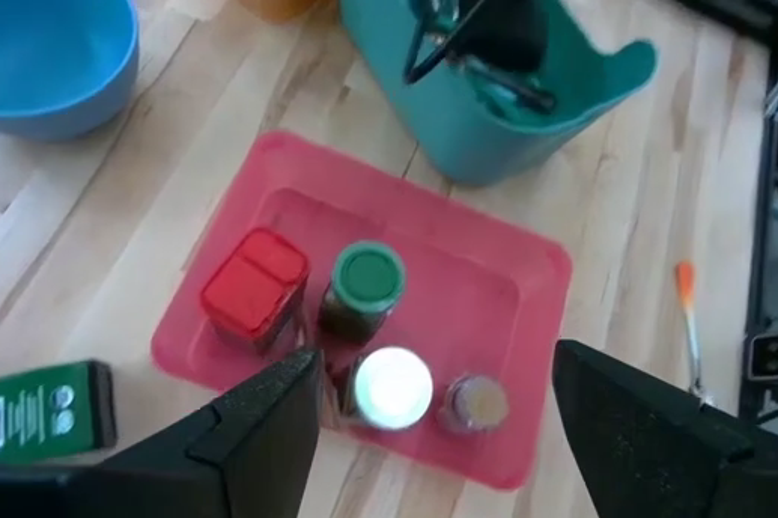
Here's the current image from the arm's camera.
gripper aperture needed for the small spice jar located at (474, 411)?
A) 4 centimetres
B) 3 centimetres
=> A)
